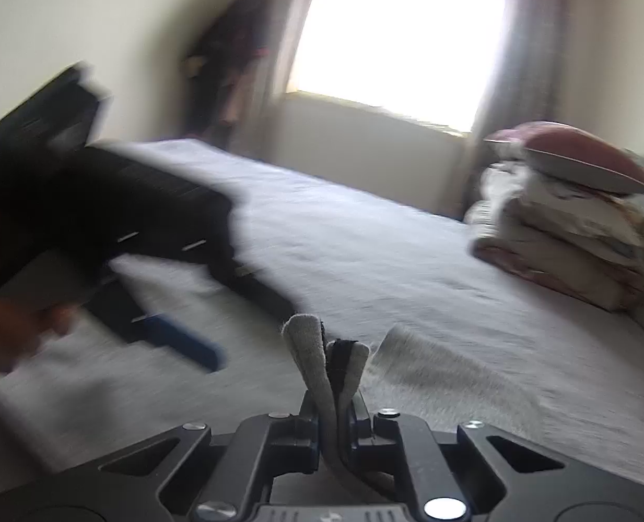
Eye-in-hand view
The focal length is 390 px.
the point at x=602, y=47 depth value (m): 1.86
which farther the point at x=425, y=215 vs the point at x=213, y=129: point at x=213, y=129
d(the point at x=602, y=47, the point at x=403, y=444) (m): 3.02
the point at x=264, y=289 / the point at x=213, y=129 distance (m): 2.80
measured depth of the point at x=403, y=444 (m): 0.08
